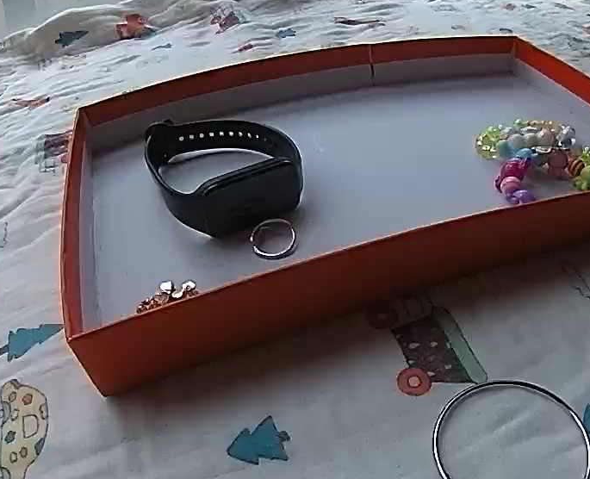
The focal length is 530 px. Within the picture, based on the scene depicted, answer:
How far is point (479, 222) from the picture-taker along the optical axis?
177mm

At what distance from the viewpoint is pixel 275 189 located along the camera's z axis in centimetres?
22.5

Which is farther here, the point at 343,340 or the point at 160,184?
the point at 160,184

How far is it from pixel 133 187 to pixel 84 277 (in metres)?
0.079

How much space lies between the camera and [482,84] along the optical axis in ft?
1.122

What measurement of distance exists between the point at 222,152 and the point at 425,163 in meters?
0.106

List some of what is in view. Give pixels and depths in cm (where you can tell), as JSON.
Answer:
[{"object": "orange tray", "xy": [383, 271], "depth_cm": 17.8}, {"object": "ring", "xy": [271, 238]}, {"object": "black watch band", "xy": [223, 175]}, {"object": "hoop earring", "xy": [513, 446]}]

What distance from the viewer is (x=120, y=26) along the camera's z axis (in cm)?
47.3

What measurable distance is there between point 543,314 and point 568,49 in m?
0.352

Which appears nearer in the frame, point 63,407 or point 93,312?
point 63,407

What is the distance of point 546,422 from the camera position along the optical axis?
0.143 m

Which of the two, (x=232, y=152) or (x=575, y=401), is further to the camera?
(x=232, y=152)

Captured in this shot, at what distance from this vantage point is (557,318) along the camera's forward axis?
176 millimetres

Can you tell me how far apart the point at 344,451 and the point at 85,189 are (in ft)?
0.613

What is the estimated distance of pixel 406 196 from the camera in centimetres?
23.9

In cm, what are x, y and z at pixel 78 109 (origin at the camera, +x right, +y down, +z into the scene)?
(-12.8, -8.0, 28.7)

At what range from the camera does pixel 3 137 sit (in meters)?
0.346

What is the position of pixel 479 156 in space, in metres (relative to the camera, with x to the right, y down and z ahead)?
(0.094, -0.046, 0.266)
